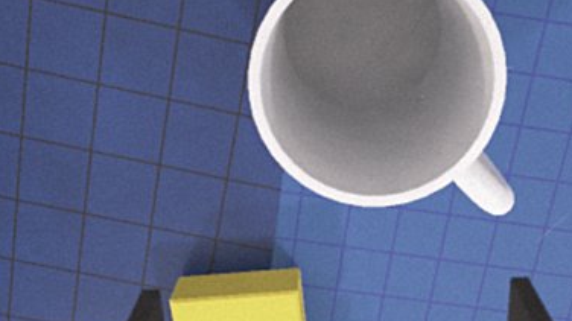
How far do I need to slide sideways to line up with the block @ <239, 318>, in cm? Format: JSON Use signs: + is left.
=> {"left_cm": 4.1}
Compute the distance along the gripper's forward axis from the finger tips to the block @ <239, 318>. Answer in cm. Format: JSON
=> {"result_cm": 16.2}
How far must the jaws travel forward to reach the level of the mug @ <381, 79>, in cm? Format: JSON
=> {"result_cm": 18.4}
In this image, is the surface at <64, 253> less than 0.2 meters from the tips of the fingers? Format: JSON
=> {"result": false}
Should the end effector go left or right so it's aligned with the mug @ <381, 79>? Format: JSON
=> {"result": "right"}
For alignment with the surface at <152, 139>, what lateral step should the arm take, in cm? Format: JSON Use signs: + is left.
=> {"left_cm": 7.8}
